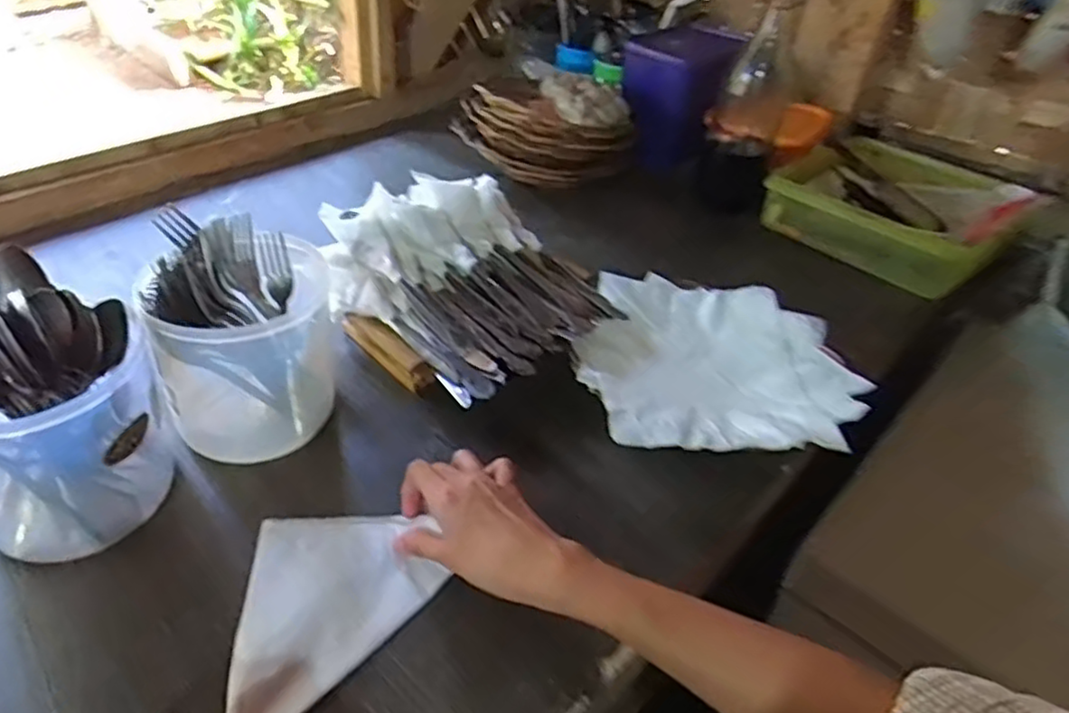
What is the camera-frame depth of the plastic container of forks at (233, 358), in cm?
56.1
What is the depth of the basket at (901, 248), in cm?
85.2
